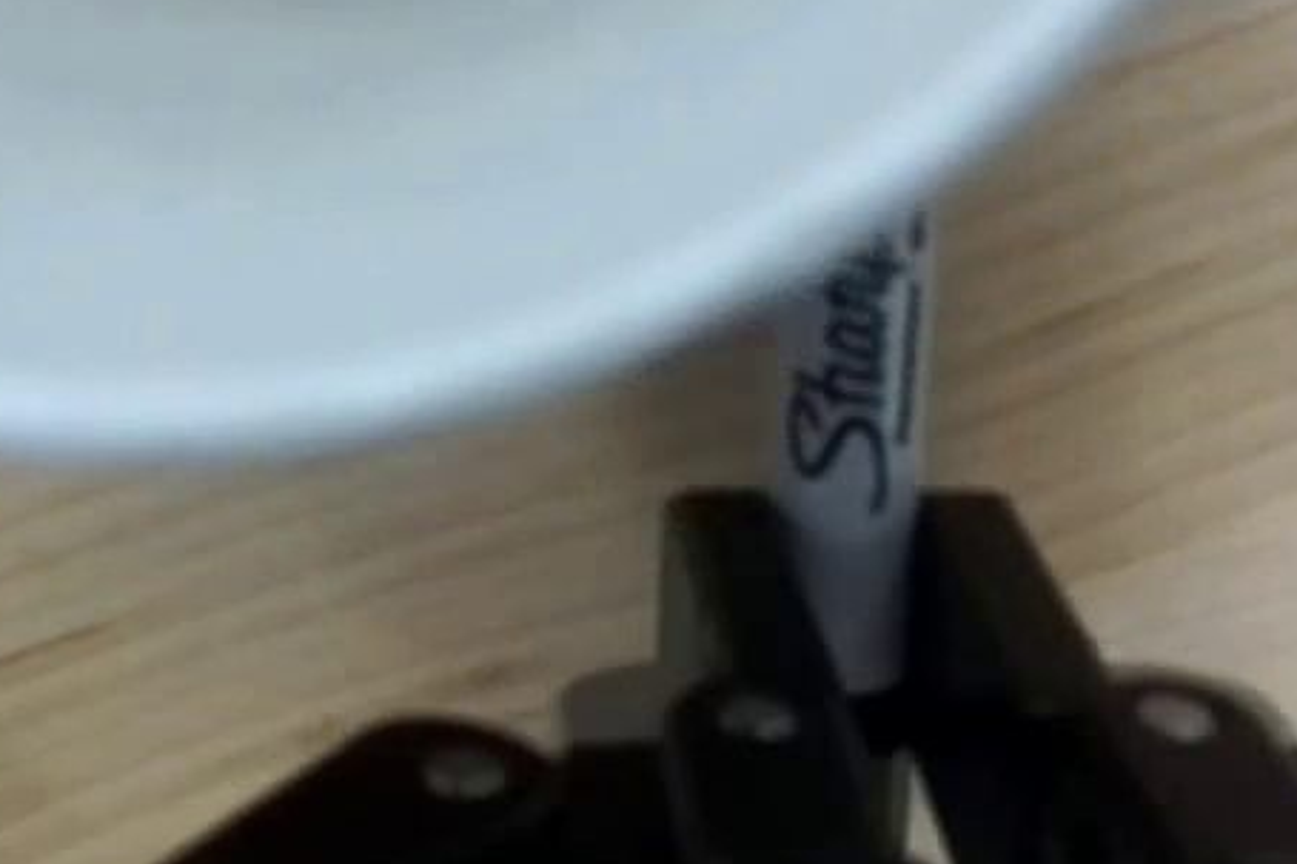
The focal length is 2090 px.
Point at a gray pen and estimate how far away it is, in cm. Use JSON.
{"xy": [859, 326], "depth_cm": 16.6}
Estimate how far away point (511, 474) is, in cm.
18.5
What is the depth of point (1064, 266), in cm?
17.6
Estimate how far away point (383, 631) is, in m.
0.19
